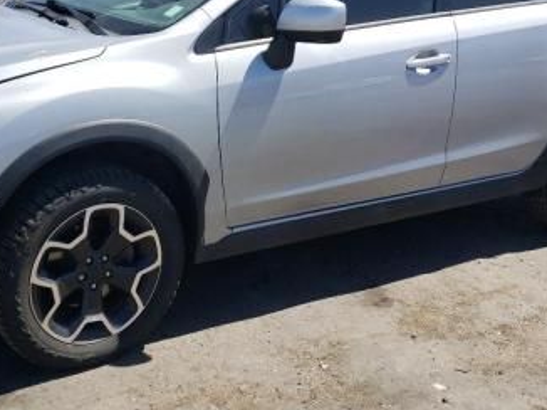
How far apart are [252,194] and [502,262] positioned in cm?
164

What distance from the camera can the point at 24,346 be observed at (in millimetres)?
3040

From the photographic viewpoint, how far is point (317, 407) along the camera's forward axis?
123 inches

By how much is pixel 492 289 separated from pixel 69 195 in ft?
6.96

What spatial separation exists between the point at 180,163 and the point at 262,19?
65 centimetres

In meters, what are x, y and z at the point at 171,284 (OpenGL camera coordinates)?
(-0.38, -0.30, -3.33)

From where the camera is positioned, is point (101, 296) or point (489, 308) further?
point (489, 308)

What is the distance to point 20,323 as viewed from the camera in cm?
298

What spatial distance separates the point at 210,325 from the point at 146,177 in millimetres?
760

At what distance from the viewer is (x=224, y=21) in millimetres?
3286

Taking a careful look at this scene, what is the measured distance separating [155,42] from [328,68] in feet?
2.37

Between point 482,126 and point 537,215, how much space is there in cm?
91

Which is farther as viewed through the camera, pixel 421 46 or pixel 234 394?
pixel 421 46

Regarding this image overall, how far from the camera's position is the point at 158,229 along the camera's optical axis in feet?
10.5

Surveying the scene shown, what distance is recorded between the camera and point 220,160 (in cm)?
328

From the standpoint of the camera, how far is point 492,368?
137 inches

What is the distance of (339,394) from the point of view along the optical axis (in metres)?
3.23

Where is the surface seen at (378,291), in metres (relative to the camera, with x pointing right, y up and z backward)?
(0.46, -0.38, -4.08)

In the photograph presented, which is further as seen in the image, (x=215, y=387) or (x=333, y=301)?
(x=333, y=301)

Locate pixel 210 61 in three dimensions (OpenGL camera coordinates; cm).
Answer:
(-23, 52, -323)

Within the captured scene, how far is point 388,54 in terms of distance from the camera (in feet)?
12.1
